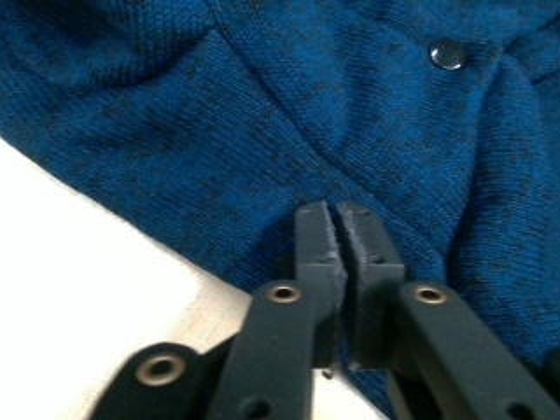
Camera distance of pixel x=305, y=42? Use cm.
Pixel x=305, y=42 sits about 11.0 cm away.
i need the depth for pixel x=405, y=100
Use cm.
It's 11.2 cm away.
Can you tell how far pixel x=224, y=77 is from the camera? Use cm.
Roughly 10.1 cm from the viewpoint.
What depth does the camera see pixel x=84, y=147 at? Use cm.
Somewhere near 9.6 cm.
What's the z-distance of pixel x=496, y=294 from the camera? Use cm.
About 9.2 cm from the camera.
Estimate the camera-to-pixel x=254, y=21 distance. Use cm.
It's 11.0 cm away.
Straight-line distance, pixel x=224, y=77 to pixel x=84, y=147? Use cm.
Around 3.9 cm, point to point.
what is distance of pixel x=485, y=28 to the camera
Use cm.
13.8 cm.
